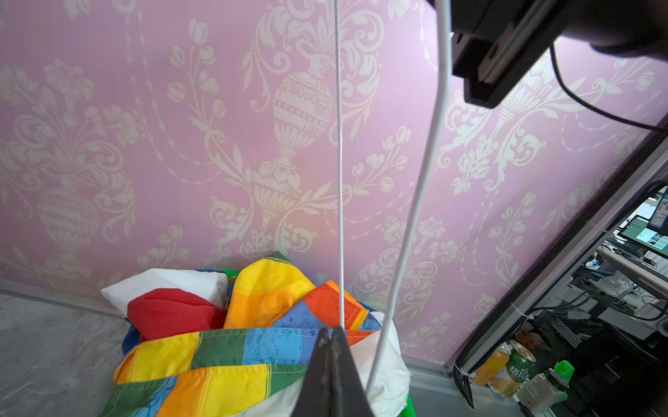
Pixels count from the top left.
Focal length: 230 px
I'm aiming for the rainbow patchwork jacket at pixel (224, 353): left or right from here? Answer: left
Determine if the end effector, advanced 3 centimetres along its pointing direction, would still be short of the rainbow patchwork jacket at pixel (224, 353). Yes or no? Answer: Yes
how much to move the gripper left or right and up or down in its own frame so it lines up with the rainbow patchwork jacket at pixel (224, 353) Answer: Left 10.6 centimetres and down 14.0 centimetres
